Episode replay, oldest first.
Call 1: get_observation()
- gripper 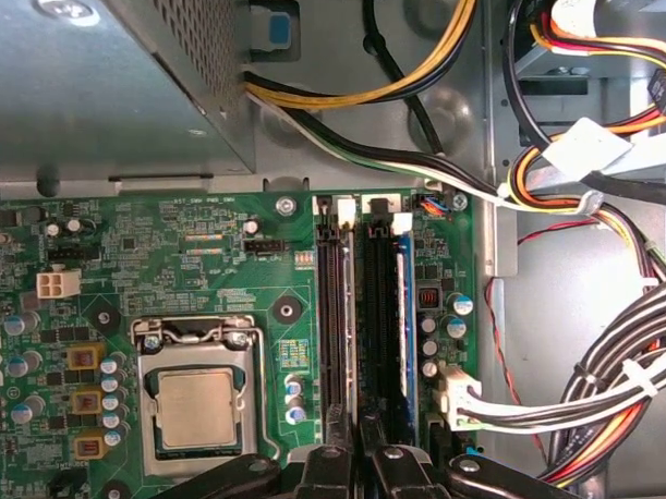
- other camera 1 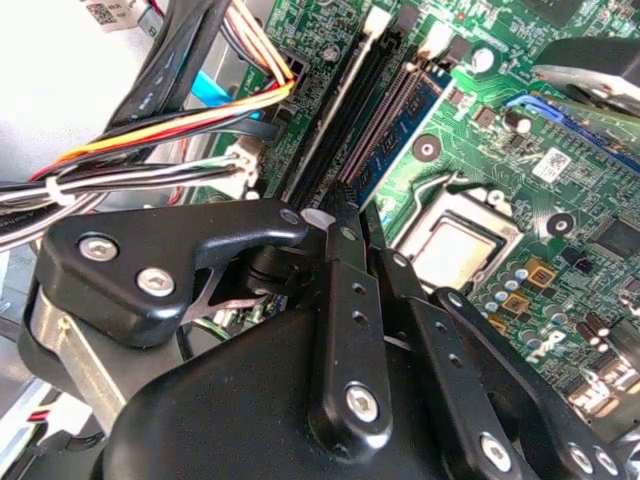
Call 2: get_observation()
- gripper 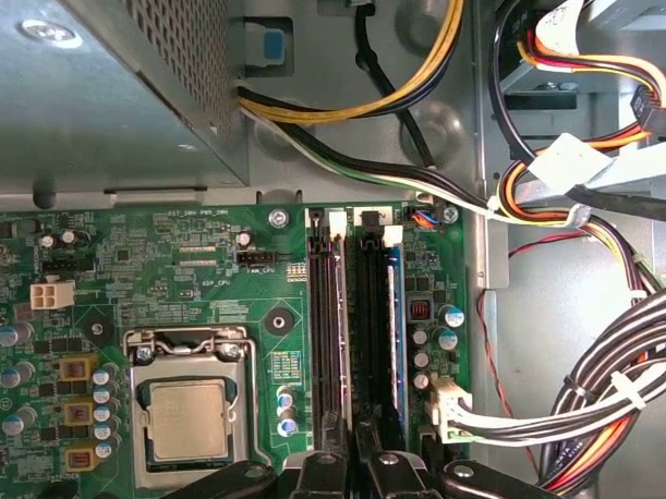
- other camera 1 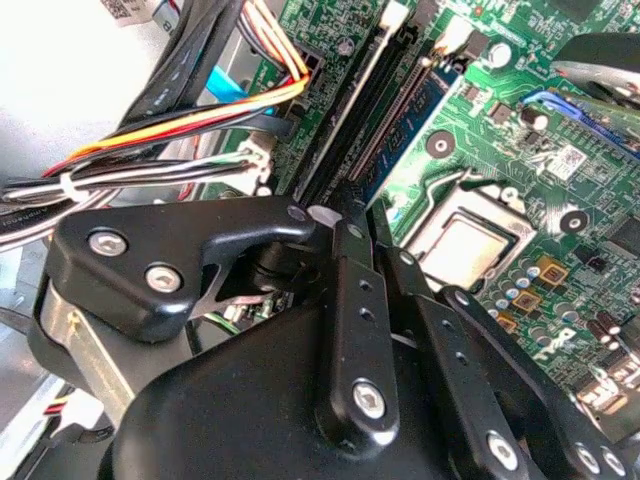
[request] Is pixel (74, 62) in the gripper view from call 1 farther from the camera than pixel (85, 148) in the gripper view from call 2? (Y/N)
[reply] N
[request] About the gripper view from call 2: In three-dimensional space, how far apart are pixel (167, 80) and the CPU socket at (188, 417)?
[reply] 14.0cm
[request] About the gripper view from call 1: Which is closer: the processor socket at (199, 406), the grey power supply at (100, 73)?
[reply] the grey power supply
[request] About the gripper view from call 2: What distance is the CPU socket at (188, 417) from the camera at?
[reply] 17.4cm
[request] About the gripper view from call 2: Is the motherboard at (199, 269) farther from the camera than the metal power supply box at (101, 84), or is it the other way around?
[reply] the motherboard
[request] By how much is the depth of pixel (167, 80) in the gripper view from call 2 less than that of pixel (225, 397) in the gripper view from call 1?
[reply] 9.4cm
